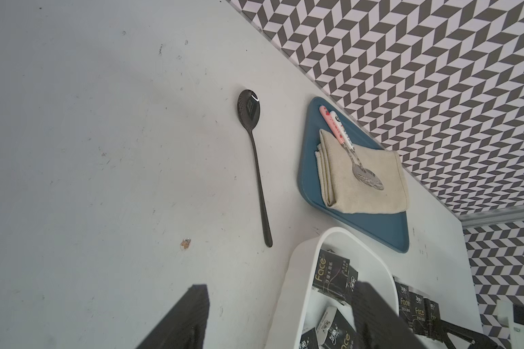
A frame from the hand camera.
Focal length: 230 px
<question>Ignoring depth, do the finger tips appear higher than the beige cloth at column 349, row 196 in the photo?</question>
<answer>No</answer>
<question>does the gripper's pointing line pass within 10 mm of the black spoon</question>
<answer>No</answer>
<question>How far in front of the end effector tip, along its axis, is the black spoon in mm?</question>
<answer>Approximately 281 mm</answer>
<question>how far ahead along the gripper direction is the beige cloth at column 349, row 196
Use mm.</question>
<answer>Approximately 268 mm</answer>
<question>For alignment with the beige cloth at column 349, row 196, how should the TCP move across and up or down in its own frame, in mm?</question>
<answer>Right by 149 mm and down by 156 mm</answer>
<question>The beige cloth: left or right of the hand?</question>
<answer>Right</answer>
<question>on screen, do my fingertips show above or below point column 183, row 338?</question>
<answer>Above</answer>
